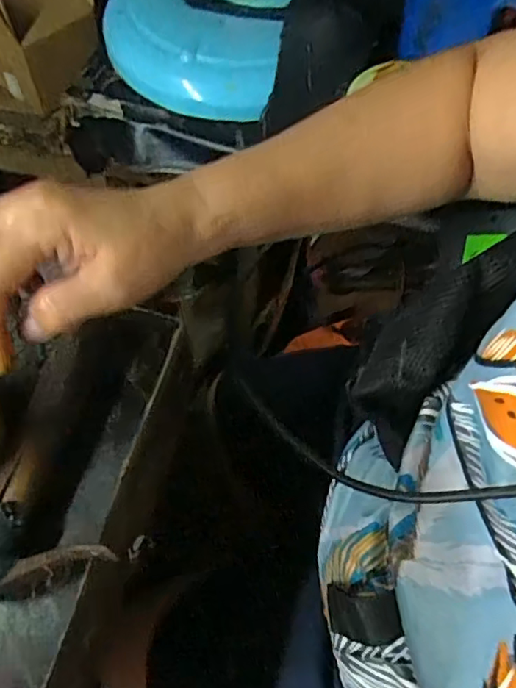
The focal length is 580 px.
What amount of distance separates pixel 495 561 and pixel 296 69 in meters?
0.50

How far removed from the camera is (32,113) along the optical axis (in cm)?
92.8

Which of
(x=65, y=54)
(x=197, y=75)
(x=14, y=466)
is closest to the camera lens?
(x=14, y=466)

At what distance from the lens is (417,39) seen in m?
0.59

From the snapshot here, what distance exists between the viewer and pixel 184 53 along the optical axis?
0.61 meters

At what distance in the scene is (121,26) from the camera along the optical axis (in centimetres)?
65.3

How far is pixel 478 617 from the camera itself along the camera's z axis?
24.3cm

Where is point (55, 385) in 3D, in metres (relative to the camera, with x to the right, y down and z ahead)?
(-0.117, 0.025, 0.324)

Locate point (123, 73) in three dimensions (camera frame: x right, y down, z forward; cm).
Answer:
(-14.6, -28.2, 64.7)

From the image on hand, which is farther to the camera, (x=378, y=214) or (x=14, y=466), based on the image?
(x=378, y=214)

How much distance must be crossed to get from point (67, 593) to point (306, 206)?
0.815 feet

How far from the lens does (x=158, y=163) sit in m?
0.65

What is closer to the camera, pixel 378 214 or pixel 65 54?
pixel 378 214

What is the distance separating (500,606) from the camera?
23.5 cm

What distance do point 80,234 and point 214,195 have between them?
76 mm

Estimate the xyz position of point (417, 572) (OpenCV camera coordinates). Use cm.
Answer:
(8.0, 11.7, 28.4)

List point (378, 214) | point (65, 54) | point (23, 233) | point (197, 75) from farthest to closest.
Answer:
point (65, 54)
point (197, 75)
point (378, 214)
point (23, 233)

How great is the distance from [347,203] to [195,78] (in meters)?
0.35

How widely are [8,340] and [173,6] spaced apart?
1.670 feet

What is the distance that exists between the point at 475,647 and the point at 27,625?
0.22m

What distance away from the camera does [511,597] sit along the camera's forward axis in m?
0.23

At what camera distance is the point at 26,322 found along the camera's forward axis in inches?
10.52

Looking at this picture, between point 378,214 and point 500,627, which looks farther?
point 378,214
